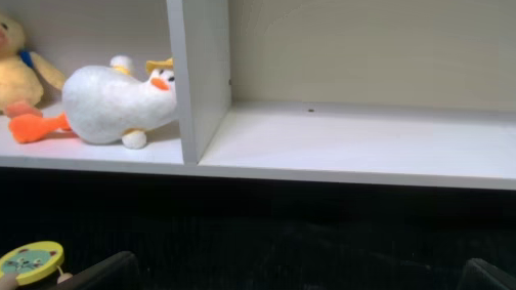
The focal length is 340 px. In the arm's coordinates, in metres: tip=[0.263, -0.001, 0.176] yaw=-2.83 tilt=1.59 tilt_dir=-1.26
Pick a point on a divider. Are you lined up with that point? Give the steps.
Divider: pixel (196, 63)
Spot straight below the gripper: below the picture
Gap right in the picture ≈ -0.097 m
Gap up in the picture ≈ 0.228 m
Picture right, in the arm's axes = (cos(yaw), sin(yaw)) = (cos(-2.83), sin(-2.83)) = (-0.952, -0.307)
Picture up, in the arm's axes = (-sin(yaw), cos(yaw)) = (0.307, -0.952)
Move = gap right * picture right + gap up * picture up = -0.097 * (-0.952, -0.307) + 0.228 * (0.307, -0.952) = (0.162, -0.187) m
Target = tip + move = (0.263, -0.001) + (0.162, -0.187) = (0.425, -0.188) m
Distance to move = sqrt(0.162^2 + (-0.187)^2) = 0.247 m
Lined up (within 0.02 m)? 0.247 >= 0.02, so no
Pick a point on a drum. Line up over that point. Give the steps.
Drum: pixel (20, 265)
Spot straight below the gripper: below the picture
Gap right in the picture ≈ -0.236 m
Gap up in the picture ≈ 0.132 m
Picture right, in the arm's axes = (cos(yaw), sin(yaw)) = (cos(-2.83), sin(-2.83)) = (-0.952, -0.307)
Picture up, in the arm's axes = (-sin(yaw), cos(yaw)) = (0.307, -0.952)
Move = gap right * picture right + gap up * picture up = -0.236 * (-0.952, -0.307) + 0.132 * (0.307, -0.952) = (0.265, -0.053) m
Target = tip + move = (0.263, -0.001) + (0.265, -0.053) = (0.528, -0.054) m
Distance to move = sqrt(0.265^2 + (-0.053)^2) = 0.270 m
Lined up to begin with (within 0.02 m)? 0.270 >= 0.02, so no
